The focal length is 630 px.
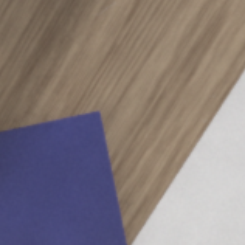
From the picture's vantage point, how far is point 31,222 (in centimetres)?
26.5

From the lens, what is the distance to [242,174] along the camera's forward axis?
0.28 meters

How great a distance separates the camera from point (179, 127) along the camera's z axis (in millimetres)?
269

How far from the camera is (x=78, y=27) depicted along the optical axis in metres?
0.26

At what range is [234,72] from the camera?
0.881 ft
